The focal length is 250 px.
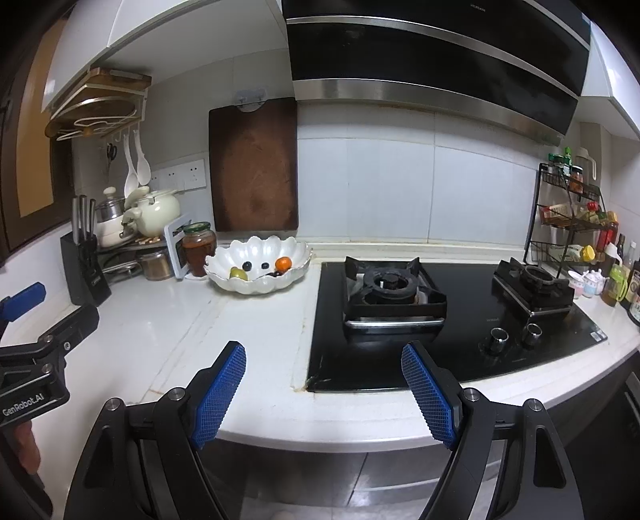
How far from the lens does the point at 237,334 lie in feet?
1.443

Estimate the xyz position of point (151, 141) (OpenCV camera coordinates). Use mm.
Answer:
(-594, -461, 603)

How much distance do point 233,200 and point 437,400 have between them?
0.727 metres

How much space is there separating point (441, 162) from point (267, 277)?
1.931 ft

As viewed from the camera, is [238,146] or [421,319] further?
[238,146]

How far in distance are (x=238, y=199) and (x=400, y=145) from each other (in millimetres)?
494

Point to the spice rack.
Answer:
[568, 216]

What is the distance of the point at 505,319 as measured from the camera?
43.2 centimetres

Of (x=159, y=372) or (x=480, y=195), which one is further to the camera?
(x=480, y=195)

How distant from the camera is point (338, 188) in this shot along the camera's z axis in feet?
2.223

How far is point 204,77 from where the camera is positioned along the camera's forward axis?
513mm

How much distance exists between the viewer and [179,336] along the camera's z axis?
425 millimetres

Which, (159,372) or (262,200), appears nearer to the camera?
(159,372)

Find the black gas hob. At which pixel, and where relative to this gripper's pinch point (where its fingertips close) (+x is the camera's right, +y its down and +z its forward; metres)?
(440, 320), offset (0.226, 0.052, 0.308)

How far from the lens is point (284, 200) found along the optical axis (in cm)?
66.9

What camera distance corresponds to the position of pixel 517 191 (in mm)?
622

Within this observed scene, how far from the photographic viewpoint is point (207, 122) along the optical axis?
0.587 metres

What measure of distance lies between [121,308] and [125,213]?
26.8cm

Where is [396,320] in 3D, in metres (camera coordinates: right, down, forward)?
(0.136, 0.084, 0.443)
